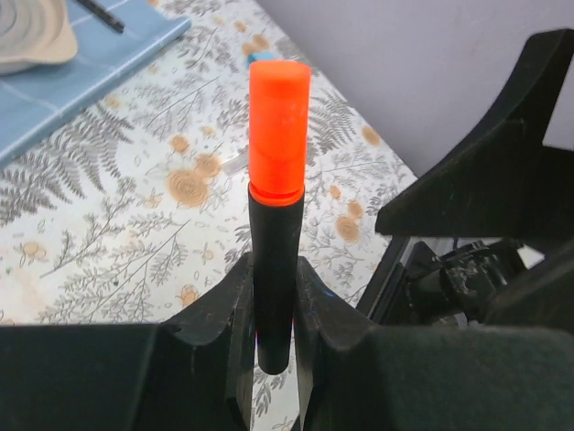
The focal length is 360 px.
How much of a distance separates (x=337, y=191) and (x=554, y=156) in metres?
0.355

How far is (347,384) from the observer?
44mm

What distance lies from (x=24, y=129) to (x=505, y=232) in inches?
14.21

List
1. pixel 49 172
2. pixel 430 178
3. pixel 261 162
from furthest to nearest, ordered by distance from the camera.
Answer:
pixel 49 172 > pixel 430 178 > pixel 261 162

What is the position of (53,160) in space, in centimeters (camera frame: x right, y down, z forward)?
(-21.0, -4.9, 31.5)

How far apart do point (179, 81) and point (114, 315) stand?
11.43 inches

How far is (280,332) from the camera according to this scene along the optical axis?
122mm

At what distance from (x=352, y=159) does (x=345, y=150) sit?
0.018 m

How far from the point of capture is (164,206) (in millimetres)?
355

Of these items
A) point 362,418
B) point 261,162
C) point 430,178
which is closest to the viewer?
point 362,418

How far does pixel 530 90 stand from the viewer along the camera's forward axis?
0.127 meters

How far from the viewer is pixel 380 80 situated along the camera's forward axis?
2.076 feet

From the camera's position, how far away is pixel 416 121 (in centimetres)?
64.2

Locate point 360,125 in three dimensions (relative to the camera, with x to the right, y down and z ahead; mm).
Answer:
(126, -154, 620)

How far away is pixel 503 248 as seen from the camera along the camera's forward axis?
1.269ft

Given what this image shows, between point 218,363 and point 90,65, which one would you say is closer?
point 218,363

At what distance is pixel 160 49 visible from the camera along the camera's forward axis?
43.9cm

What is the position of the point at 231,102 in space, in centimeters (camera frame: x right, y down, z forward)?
(-7.4, -15.0, 47.4)

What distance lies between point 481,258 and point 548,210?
0.796 feet

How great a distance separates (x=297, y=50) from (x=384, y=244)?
36.5 cm

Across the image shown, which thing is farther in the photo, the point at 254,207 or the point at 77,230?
the point at 77,230

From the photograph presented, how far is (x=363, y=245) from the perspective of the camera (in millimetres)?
488

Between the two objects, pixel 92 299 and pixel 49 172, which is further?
pixel 49 172
